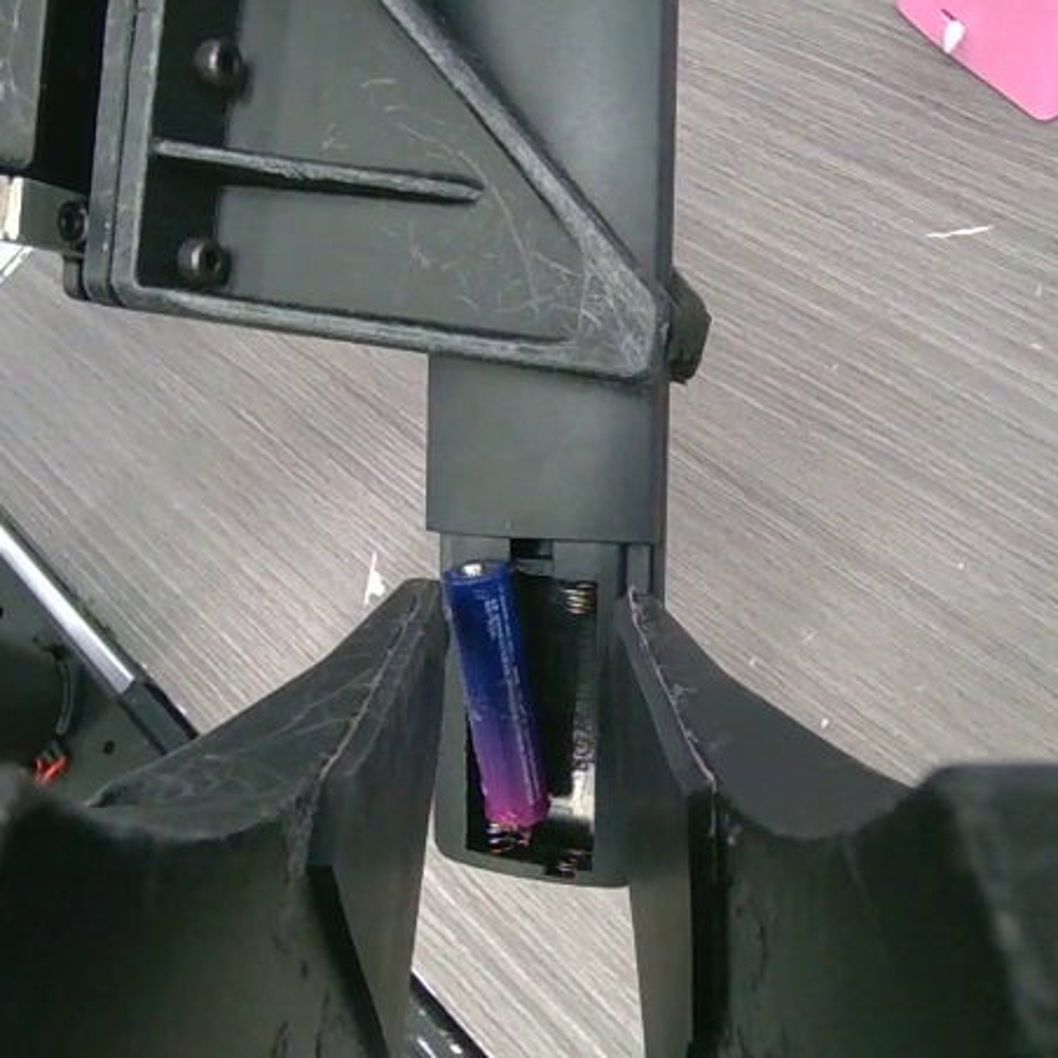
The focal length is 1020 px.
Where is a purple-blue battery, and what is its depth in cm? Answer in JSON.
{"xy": [478, 595], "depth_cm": 15.6}
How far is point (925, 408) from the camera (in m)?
0.405
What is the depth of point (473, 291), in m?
0.149
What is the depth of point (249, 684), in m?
0.448
